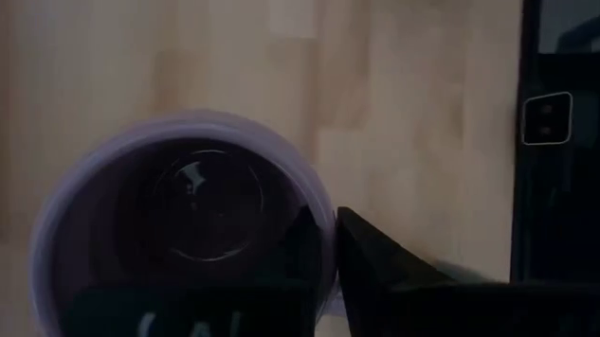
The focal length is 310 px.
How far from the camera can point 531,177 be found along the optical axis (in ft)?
0.950

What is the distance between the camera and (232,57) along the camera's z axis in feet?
0.880

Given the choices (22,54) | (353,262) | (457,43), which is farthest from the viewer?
(457,43)

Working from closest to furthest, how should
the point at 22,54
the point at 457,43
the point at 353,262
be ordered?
the point at 353,262 → the point at 22,54 → the point at 457,43

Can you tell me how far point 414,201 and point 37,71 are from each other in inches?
13.52

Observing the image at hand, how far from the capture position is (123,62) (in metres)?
0.258

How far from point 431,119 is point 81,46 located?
0.313 meters

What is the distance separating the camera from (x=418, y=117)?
0.946 ft

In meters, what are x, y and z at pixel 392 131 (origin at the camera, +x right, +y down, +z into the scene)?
(0.087, -0.035, 0.286)

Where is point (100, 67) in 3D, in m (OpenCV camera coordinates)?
(-0.167, -0.084, 0.256)

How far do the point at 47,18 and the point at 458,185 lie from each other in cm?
38.7

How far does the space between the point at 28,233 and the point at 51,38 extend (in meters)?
0.161

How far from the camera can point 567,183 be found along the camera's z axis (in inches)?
10.92

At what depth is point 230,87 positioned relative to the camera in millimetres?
268

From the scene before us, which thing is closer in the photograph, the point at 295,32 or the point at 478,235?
the point at 295,32

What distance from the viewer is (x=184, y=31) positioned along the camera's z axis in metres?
0.263

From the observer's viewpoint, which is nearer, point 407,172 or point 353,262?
point 353,262

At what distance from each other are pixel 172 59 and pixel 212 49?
0.035m

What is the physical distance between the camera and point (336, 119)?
27.9cm

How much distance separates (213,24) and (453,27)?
223 millimetres

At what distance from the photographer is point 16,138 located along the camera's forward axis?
9.80 inches

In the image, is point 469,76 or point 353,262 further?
point 469,76

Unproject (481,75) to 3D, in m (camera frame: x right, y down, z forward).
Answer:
(0.177, -0.091, 0.295)
